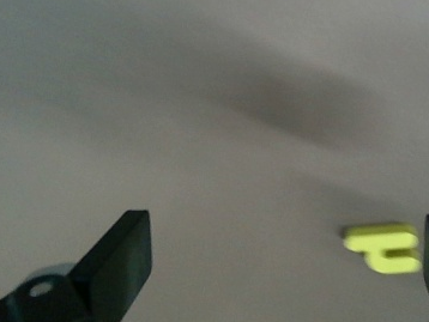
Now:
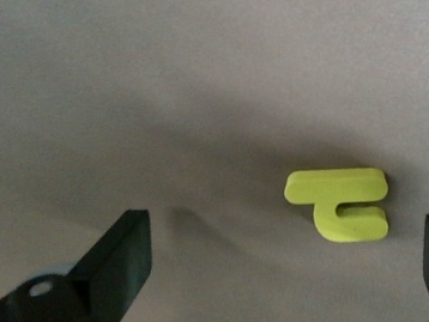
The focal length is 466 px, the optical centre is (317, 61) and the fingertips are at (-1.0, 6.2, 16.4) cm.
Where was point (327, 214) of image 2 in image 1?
[376, 255]
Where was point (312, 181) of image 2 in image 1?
[362, 234]
